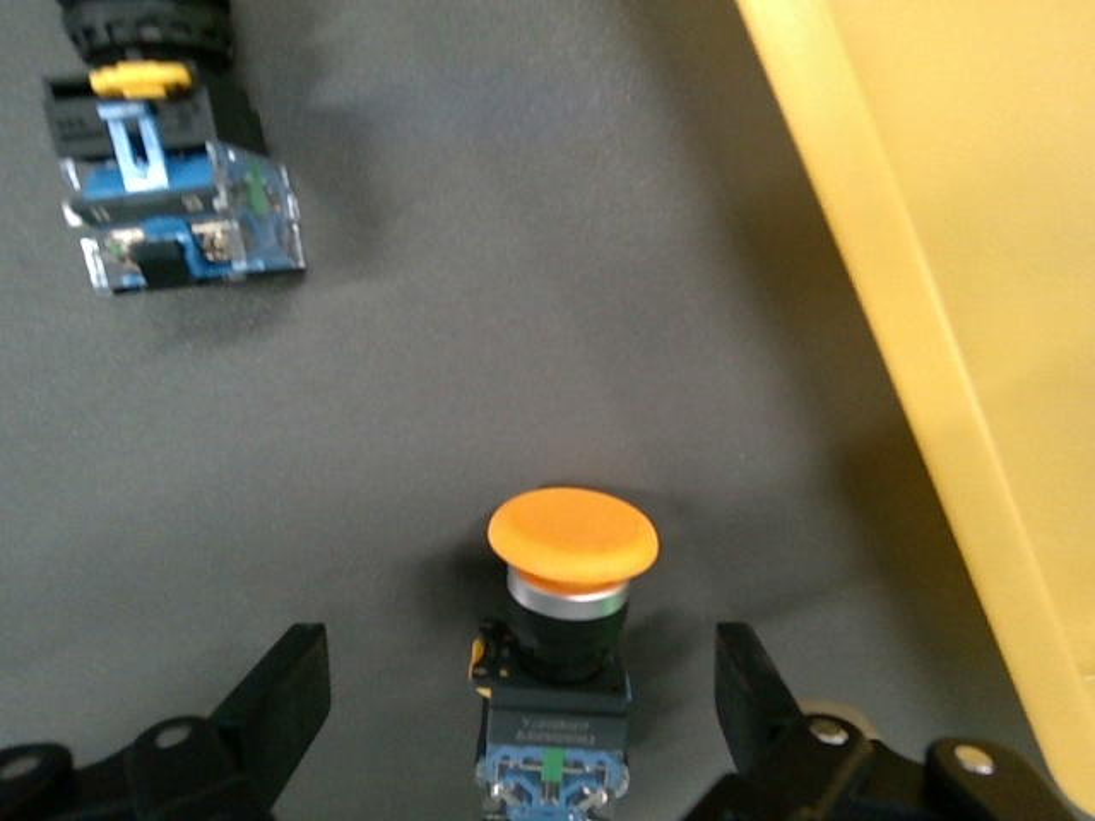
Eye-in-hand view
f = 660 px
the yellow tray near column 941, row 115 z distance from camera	15.0 centimeters
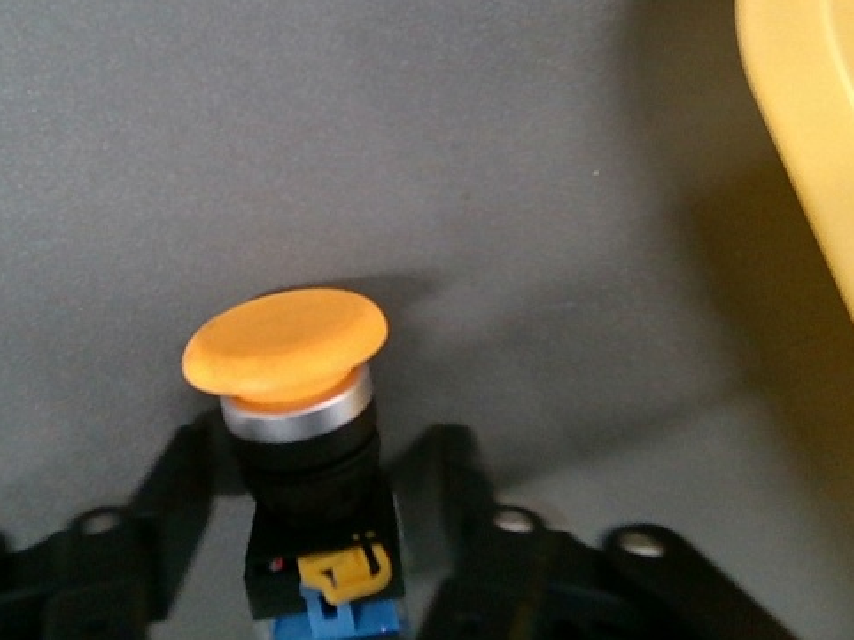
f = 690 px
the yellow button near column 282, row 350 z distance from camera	12.4 centimeters
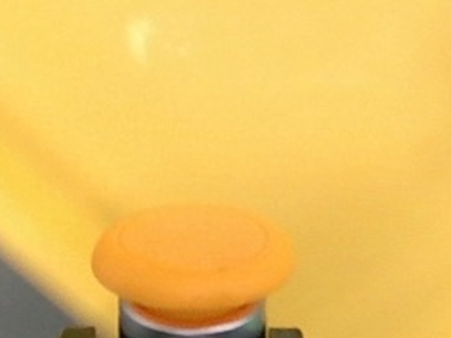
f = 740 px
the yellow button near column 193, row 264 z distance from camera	14.0 centimeters
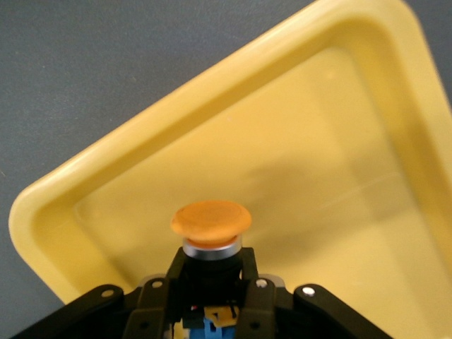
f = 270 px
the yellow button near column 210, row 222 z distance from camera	12.7 centimeters
